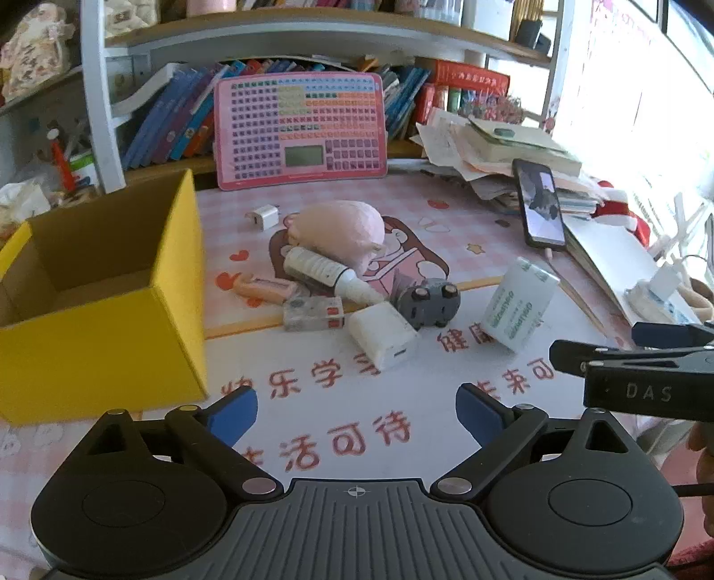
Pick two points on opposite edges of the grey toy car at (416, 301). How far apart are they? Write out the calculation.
True size ≈ 6.8 cm
Endpoints: (389, 297), (457, 309)
Size in the image = √((457 − 389)² + (309 − 297)²) = 69 px
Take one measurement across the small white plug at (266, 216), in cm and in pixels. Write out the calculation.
True size ≈ 3.8 cm
Endpoints: (254, 223), (279, 210)
Size in the image = √((279 − 254)² + (223 − 210)²) = 28 px
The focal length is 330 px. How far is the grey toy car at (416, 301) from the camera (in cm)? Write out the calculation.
Depth = focal length × true size ÷ size in the image = 330 × 6.8 ÷ 69 = 32.5 cm
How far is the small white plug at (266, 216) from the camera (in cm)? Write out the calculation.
Depth = focal length × true size ÷ size in the image = 330 × 3.8 ÷ 28 = 44.8 cm
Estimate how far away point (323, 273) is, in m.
0.327
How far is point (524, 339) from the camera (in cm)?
26.3
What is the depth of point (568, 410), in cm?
25.3
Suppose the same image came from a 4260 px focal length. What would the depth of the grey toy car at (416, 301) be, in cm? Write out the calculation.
Depth = focal length × true size ÷ size in the image = 4260 × 6.8 ÷ 69 = 419.8 cm
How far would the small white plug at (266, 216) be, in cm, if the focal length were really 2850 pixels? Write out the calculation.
Depth = focal length × true size ÷ size in the image = 2850 × 3.8 ÷ 28 = 386.8 cm
